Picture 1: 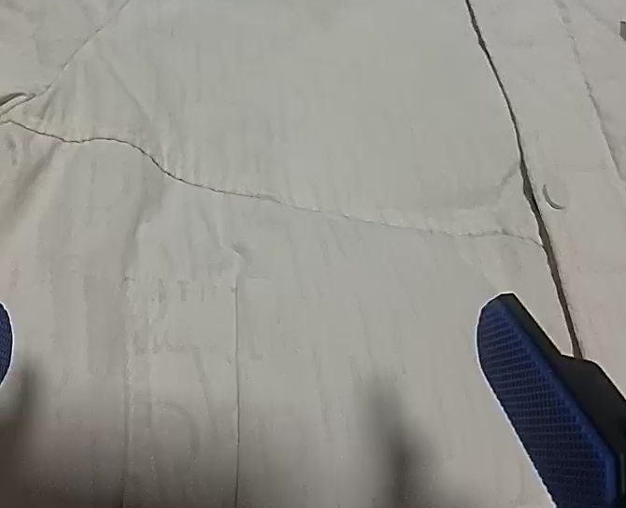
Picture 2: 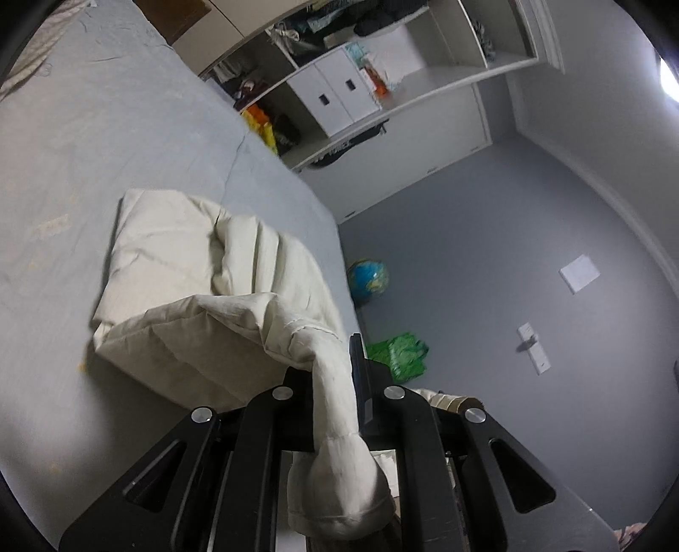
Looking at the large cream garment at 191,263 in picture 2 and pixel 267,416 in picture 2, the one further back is the large cream garment at 191,263 in picture 2.
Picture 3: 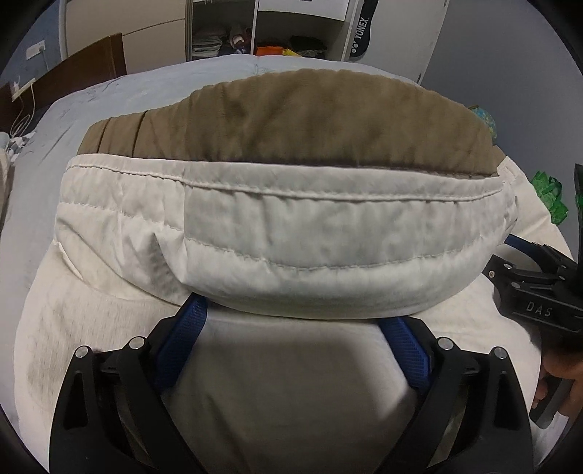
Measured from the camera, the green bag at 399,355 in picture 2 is 1543 mm away.
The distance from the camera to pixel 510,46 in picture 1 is 265 mm.
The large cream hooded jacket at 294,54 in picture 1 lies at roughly 232 mm from the camera.
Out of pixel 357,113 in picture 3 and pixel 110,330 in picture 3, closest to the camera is pixel 357,113 in picture 3.
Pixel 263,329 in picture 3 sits 97 mm from the camera.
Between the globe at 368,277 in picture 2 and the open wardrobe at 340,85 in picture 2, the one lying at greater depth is the globe.
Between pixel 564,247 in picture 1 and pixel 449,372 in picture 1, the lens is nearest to pixel 449,372 in picture 1.
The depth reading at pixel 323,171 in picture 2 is 2099 mm.
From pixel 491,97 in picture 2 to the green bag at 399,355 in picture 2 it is 2521 mm.
